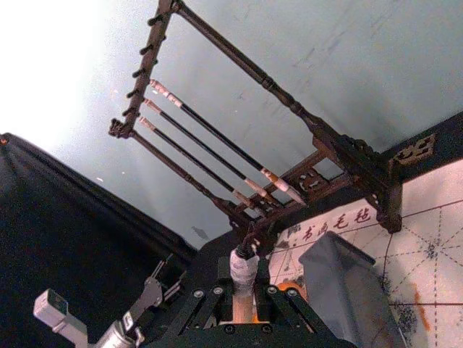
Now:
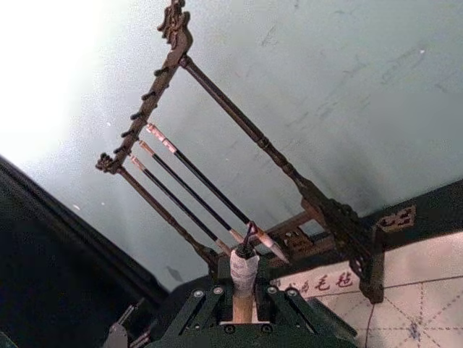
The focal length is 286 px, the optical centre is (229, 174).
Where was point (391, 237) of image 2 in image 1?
[409, 168]
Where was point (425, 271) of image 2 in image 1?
[444, 196]
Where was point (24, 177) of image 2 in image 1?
[47, 156]
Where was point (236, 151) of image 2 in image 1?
[244, 101]
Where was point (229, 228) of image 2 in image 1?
[244, 177]
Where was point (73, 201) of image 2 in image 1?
[96, 174]
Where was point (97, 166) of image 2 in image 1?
[110, 132]
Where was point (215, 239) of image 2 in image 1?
[232, 190]
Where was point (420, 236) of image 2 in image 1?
[439, 163]
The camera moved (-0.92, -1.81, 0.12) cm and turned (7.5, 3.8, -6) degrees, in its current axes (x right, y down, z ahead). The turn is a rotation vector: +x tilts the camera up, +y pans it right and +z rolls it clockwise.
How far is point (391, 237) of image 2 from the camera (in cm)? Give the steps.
Same point in image 1: (409, 168)
Lens distortion: small
With the camera's turn undone = (409, 168) rotated by (-7.5, -3.8, 6) degrees = (383, 222)
Shift in y = 222 - 237 = -15 px
Pixels from centre = 222 - 174 = 48 px
Depth = (focal length × move down - pixels from centre × move ahead) / shift = (286 × (-1.81) - 48 × 0.12) / (-15) = (-517.66 - 5.76) / (-15) = -523.42 / (-15) = 34.9 cm
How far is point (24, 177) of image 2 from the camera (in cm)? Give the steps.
Same point in image 1: (47, 156)
Lens distortion: small
With the camera's turn undone = (47, 156) rotated by (-7.5, -3.8, 6) degrees = (21, 173)
Shift in y = 173 - 177 = -4 px, too small to triangulate
Depth by eye ≈ 102.1 cm
